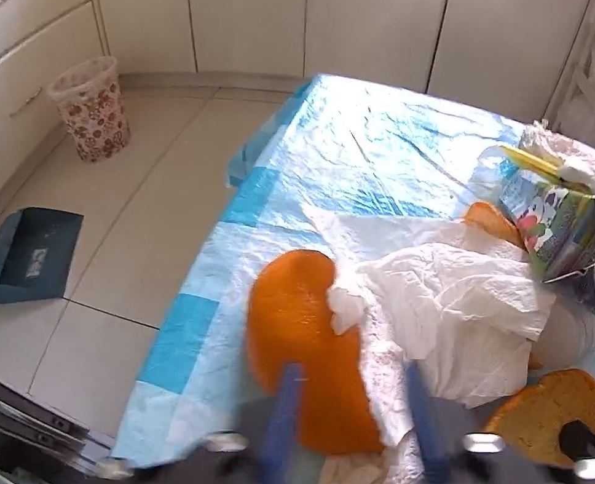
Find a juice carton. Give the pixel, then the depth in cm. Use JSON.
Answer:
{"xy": [567, 226], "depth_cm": 12.9}

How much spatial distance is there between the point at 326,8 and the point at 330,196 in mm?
887

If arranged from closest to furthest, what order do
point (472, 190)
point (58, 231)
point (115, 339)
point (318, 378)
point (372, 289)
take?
point (318, 378)
point (372, 289)
point (472, 190)
point (115, 339)
point (58, 231)

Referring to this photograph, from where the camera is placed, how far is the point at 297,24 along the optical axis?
0.962m

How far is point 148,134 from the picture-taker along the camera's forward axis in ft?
3.510

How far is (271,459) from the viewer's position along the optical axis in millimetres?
71

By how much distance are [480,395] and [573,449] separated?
0.056 m

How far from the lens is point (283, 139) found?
0.300 m

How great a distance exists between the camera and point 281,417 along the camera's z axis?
86 mm

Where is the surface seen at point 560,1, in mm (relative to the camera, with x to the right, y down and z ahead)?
(631, -644, 645)

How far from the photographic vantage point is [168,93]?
1.228 m

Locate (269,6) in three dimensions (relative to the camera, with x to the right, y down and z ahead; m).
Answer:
(-0.101, -0.674, 0.934)

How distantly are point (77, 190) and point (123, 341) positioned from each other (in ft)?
1.678

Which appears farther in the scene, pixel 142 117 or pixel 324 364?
pixel 142 117

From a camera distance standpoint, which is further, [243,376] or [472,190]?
[472,190]

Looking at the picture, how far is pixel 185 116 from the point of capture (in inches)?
44.04

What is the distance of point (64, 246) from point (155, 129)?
1.545 feet

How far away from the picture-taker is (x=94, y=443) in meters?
0.524

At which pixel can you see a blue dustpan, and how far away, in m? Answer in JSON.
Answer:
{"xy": [35, 256], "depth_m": 0.770}

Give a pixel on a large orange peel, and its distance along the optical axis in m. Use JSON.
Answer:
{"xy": [299, 318], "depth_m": 0.150}

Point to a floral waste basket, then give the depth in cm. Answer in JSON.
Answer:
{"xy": [90, 112], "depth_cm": 88.0}
